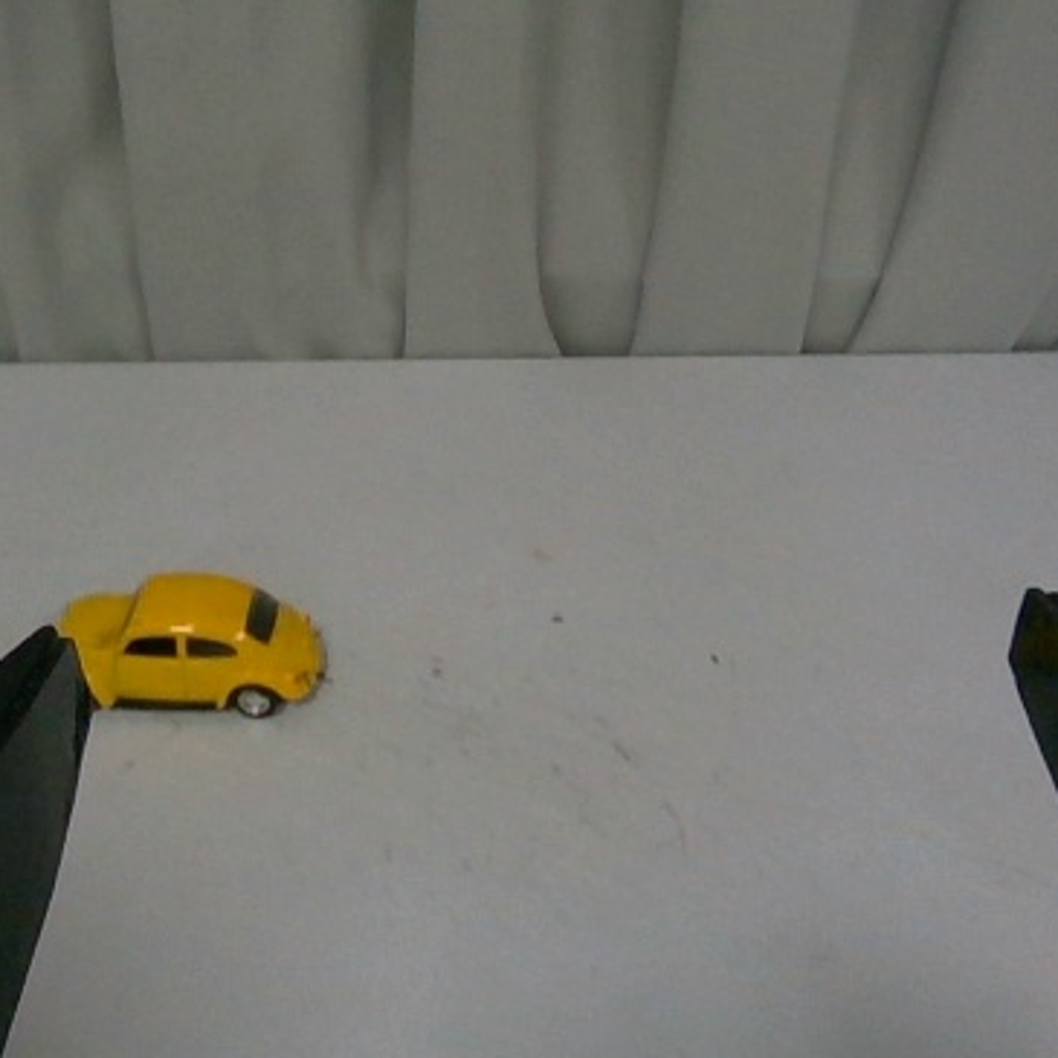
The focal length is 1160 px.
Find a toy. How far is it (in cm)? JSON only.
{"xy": [201, 639], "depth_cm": 39.0}
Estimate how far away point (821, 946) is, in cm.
34.2
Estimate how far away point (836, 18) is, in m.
0.53
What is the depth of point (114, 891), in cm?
35.7
